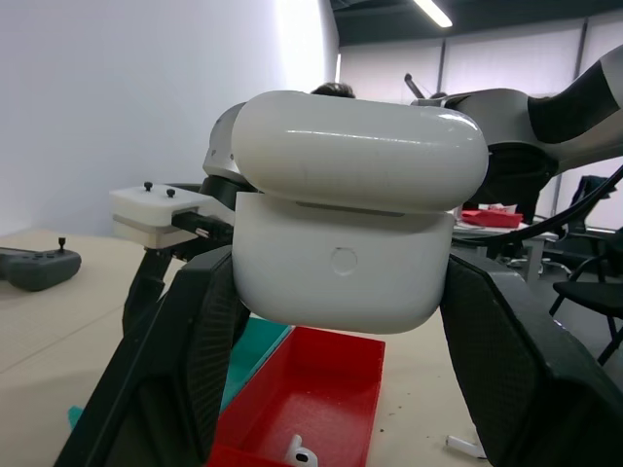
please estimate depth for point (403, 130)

About 2.9 inches

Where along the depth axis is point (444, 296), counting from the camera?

About 3.7 inches

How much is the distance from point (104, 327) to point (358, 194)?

About 16.4 inches

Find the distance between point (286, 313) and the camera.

About 3.5 inches

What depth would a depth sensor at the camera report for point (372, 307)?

About 3.4 inches

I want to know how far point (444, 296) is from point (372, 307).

About 0.8 inches

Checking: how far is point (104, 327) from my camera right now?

About 16.0 inches

